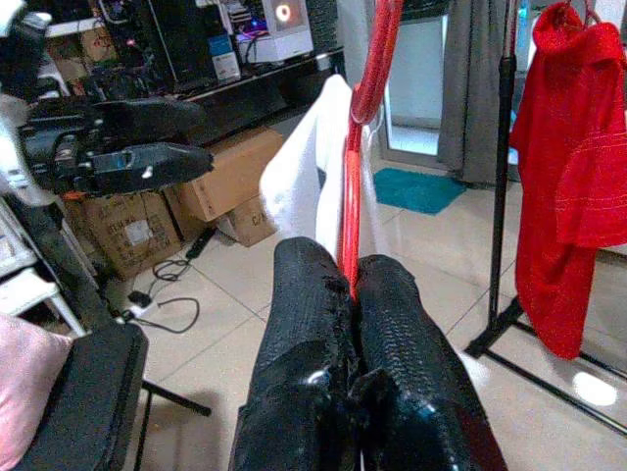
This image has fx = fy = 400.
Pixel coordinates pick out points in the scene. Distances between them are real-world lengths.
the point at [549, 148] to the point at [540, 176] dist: 2.7 in
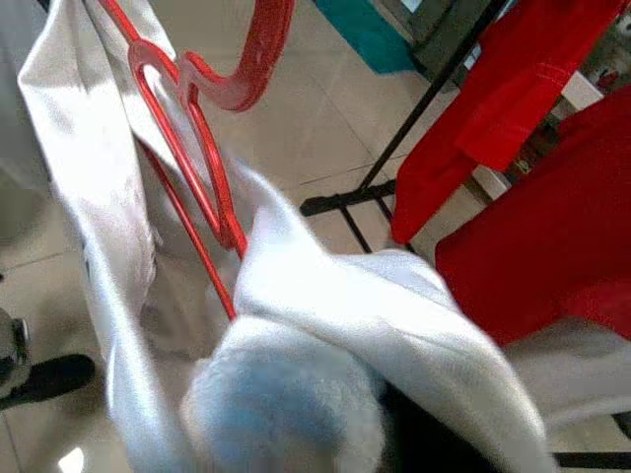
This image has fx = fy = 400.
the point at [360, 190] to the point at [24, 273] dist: 32.1 in
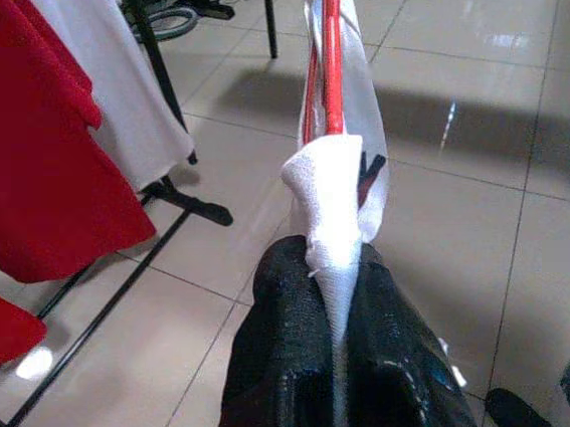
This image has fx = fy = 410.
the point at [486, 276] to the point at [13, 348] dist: 38.7 in
